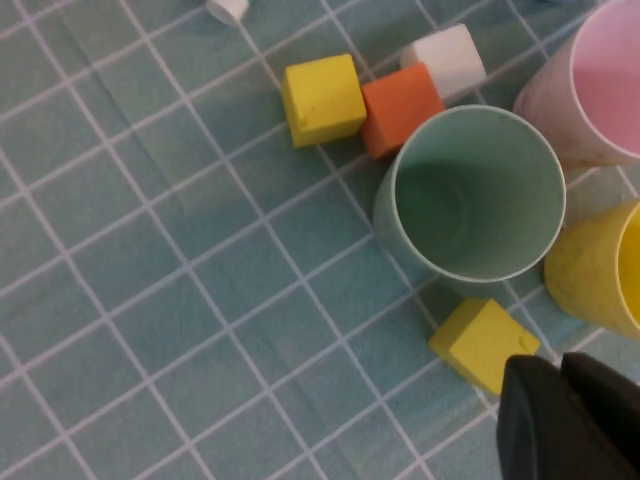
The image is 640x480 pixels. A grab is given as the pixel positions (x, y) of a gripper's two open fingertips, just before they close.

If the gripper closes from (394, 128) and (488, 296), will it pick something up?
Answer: Yes

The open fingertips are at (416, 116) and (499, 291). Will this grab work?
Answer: Yes

